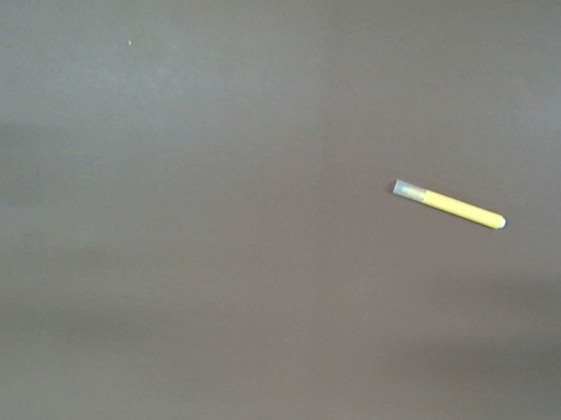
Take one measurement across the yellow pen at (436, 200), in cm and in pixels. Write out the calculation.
Real span ≈ 13.6 cm
Opposite edges: (393, 185), (504, 224)
Span in the image = √((504 - 393)² + (224 - 185)²) = 118 px
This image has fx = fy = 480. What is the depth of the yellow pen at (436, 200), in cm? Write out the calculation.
Distance from the camera = focal length · real span / span in the image = 480 · 13.6 / 118 = 55.3 cm
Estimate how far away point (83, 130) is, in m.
0.537
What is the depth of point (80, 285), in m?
0.580
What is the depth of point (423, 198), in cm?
54.5
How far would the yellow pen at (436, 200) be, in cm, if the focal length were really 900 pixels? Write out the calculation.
Distance from the camera = focal length · real span / span in the image = 900 · 13.6 / 118 = 103.7 cm
